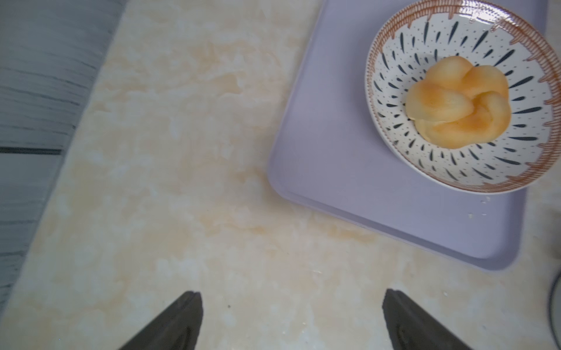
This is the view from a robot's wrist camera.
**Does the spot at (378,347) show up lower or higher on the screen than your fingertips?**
lower

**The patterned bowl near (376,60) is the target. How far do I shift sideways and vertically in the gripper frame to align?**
9 cm right, 10 cm up

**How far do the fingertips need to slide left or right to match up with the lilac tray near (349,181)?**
7 cm right

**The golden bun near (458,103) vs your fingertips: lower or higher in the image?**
higher

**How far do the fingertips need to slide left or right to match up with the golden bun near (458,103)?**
15 cm right

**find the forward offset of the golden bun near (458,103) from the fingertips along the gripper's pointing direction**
12 cm

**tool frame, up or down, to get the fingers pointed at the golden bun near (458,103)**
up

